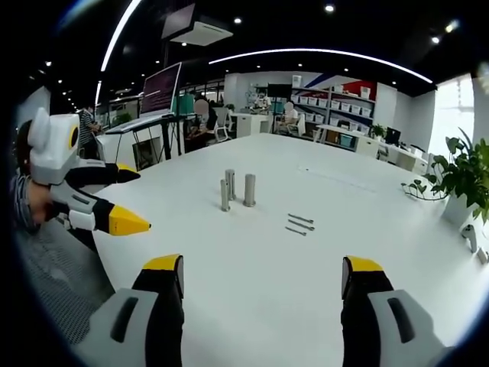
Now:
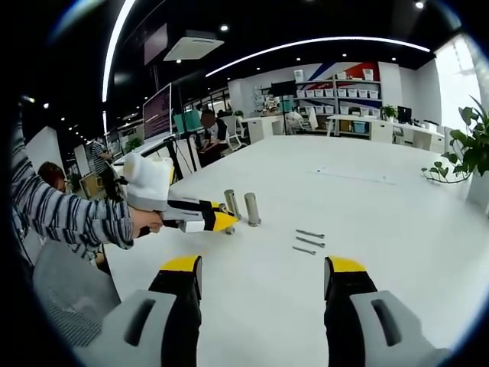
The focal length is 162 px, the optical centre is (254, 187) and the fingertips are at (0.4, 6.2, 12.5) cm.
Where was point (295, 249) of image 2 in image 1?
[288, 229]
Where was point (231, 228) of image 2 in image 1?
[227, 205]
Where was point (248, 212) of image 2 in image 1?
[245, 193]
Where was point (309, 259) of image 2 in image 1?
[300, 239]
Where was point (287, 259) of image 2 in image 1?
[280, 237]
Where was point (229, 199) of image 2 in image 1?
[229, 178]
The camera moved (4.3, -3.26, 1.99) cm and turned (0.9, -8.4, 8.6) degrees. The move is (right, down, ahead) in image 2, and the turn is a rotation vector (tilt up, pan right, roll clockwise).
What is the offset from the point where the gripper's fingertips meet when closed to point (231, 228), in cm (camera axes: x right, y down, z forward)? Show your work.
Same point in image 1: (227, 205)
Lens distortion: small
Without the rotation = (227, 205) rotated by (-0.9, 8.4, -8.6) degrees = (254, 209)
Parallax in x = 254 - 231 = 23 px
Pixels from centre = 254 - 254 = 0 px
Depth = (focal length × move right - pixels from centre × move ahead) / parallax = (162 × 4.3 - 0 × 1.99) / 23 = (696.6 - 0) / 23 = 696.6 / 23 = 30.3 cm
Right of the camera ≈ -4.3 cm
Down from the camera ≈ 7.9 cm
Offset = (right, down, depth) - fingertips = (-4.3, 7.9, 30.3) - (0.4, 6.2, 12.5) = (-4.7, 1.7, 17.8) cm
Is that point where the fingertips would close? no
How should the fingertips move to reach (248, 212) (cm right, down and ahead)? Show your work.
Same point in image 1: (245, 193)
Lens distortion: small
Without the rotation = (245, 193) rotated by (-0.9, 8.4, -8.6) degrees = (270, 195)
Parallax in x = 270 - 248 = 22 px
Pixels from centre = 270 - 254 = 16 px
Depth = (focal length × move right - pixels from centre × move ahead) / parallax = (162 × 4.3 - 16 × 1.99) / 22 = (696.6 - 31.84) / 22 = 664.76 / 22 = 30.2 cm
Right of the camera ≈ -1.0 cm
Down from the camera ≈ 4.9 cm
Offset = (right, down, depth) - fingertips = (-1.0, 4.9, 30.2) - (0.4, 6.2, 12.5) = (-1.4, -1.3, 17.7) cm
Is that point where the fingertips would close? no
